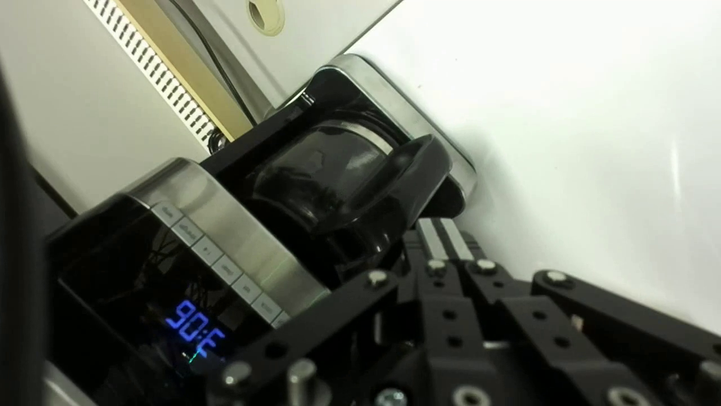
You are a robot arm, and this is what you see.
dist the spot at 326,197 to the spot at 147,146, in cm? Best guess: 53.6 cm.
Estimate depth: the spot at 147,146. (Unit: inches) 28.8 in, roughly.
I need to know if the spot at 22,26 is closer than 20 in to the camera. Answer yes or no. no
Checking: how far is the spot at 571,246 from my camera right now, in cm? Roughly 42.5 cm.
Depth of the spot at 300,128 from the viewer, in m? Roughly 0.415 m from the viewpoint.
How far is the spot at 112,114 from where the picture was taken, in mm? Its depth is about 725 mm.
